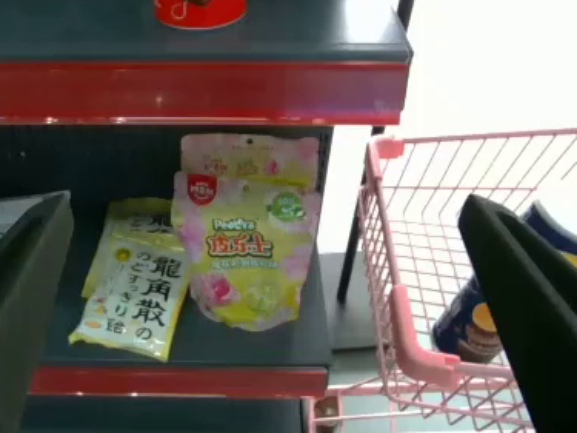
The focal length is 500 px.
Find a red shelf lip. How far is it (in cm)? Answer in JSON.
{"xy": [323, 93], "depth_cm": 33.1}
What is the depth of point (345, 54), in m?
0.324
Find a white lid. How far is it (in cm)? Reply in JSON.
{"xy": [576, 208], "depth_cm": 39.6}
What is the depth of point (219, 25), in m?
0.348
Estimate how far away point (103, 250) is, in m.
0.742
